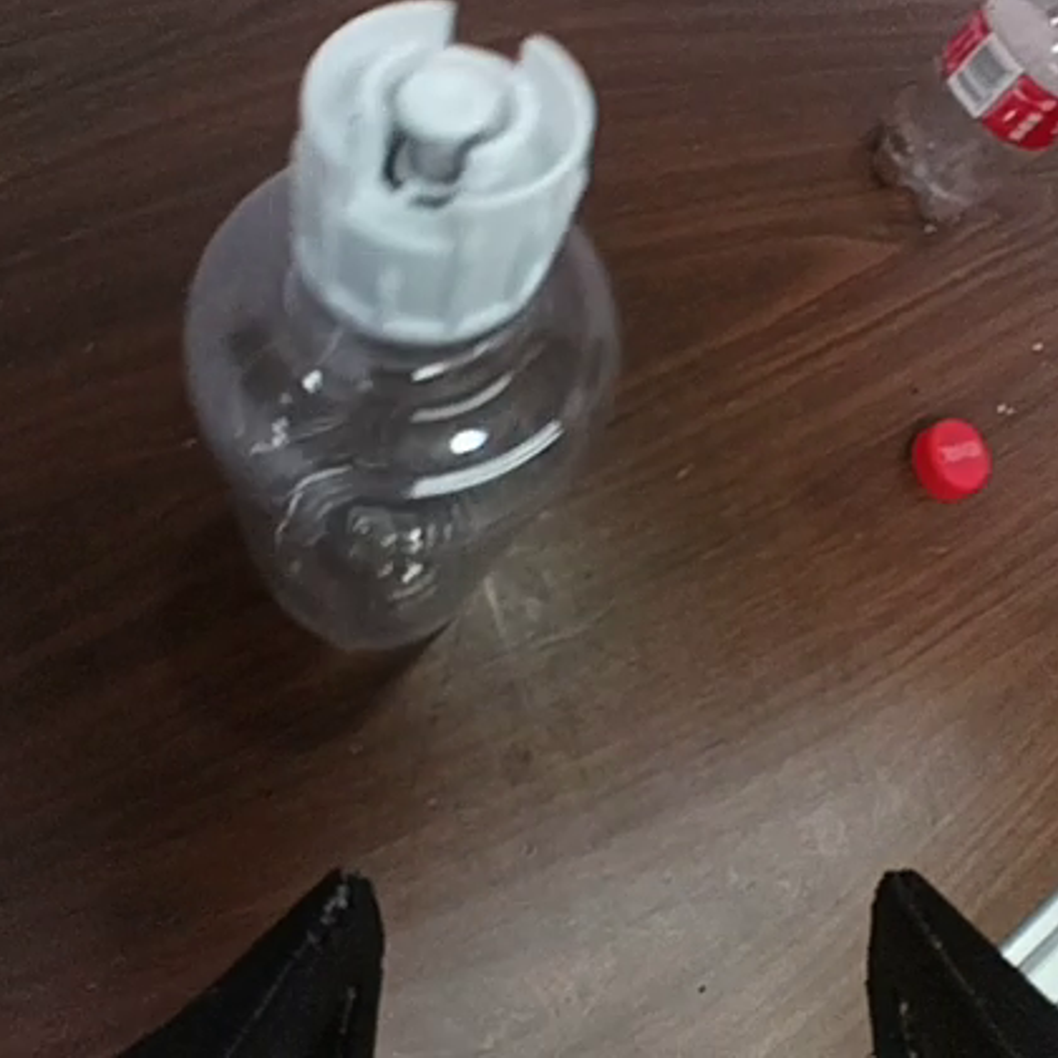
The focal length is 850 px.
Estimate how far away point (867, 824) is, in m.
0.265
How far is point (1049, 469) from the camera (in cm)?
34.0
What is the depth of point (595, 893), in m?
0.233
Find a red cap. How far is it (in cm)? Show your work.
Pixel: (950, 452)
Edges: (933, 424), (968, 494)
Span in the image = sqrt((968 - 933)**2 + (494 - 424)**2) = 78 px
Physical span ~ 3.0 cm
Distance from the camera = focal length * physical span / span in the image = 850 * 3.0 / 78 = 32.7 cm
